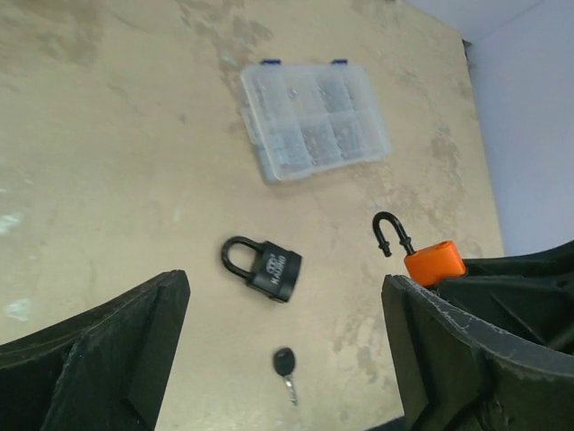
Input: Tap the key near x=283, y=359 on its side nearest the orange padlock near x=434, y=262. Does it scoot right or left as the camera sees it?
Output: Left.
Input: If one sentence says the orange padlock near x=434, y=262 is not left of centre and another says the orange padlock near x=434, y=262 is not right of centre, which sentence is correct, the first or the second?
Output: The first.
